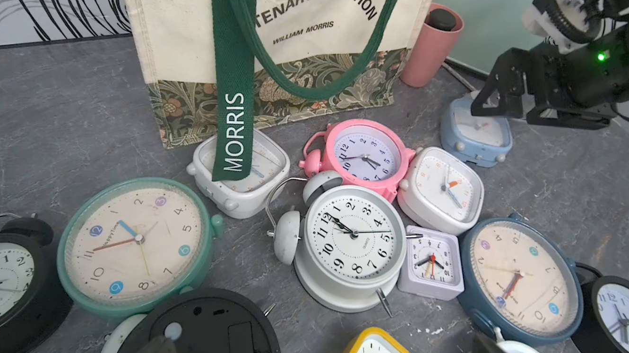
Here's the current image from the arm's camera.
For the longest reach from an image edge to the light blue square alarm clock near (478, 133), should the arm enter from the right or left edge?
left
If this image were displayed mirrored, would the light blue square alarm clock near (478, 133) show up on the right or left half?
left
